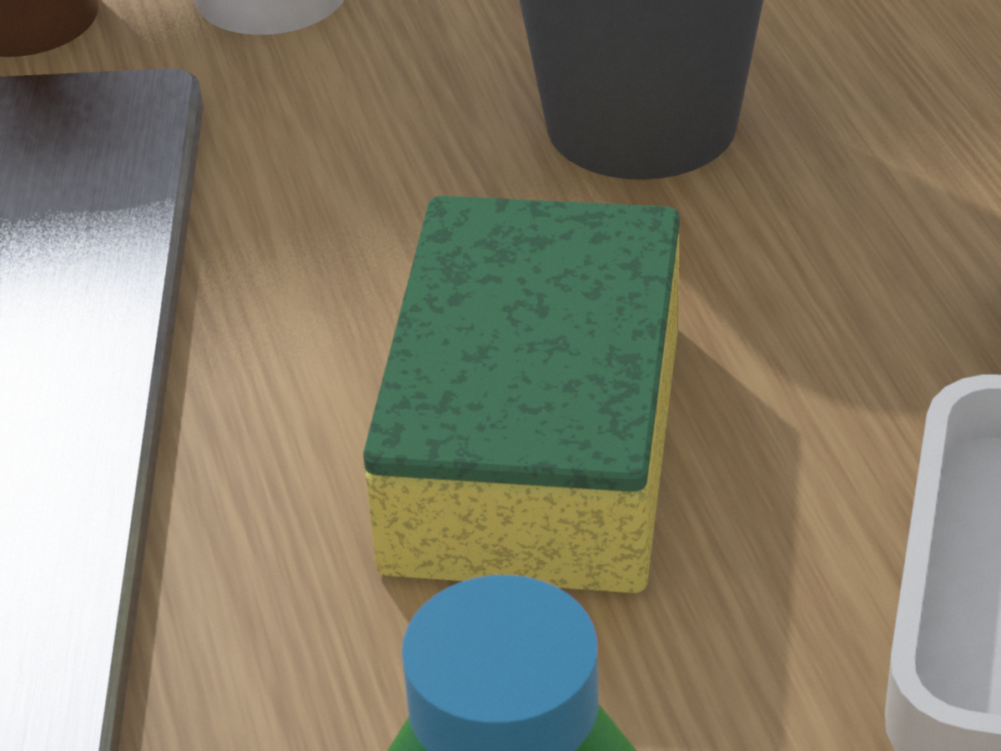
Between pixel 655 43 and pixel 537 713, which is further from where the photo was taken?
pixel 655 43

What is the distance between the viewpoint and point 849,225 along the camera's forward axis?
0.636m

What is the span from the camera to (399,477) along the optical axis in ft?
1.707

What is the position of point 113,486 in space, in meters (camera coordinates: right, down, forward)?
(-0.094, 0.027, 0.553)

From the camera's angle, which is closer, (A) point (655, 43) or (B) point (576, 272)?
(B) point (576, 272)

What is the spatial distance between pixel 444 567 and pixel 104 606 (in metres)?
0.079

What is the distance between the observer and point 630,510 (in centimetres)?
51.5

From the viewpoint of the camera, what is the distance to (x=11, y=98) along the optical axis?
680mm

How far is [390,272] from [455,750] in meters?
0.299

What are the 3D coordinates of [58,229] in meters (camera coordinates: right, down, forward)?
(-0.123, -0.041, 0.631)

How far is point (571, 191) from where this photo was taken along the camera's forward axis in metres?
0.654

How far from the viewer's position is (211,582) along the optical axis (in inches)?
21.45

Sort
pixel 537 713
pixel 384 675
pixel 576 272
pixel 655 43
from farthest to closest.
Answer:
1. pixel 655 43
2. pixel 576 272
3. pixel 384 675
4. pixel 537 713

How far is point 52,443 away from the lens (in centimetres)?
56.6

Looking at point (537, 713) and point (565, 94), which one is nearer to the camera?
point (537, 713)

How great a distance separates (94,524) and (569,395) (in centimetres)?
11.8

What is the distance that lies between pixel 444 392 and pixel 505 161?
0.495ft

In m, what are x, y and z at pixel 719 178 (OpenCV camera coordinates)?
(0.063, -0.057, 0.655)

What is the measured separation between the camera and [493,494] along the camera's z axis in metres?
0.518

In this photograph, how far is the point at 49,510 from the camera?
548mm

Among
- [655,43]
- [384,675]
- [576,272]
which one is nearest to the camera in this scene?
[384,675]

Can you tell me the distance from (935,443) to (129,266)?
0.731 feet

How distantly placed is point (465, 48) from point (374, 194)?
7.8cm
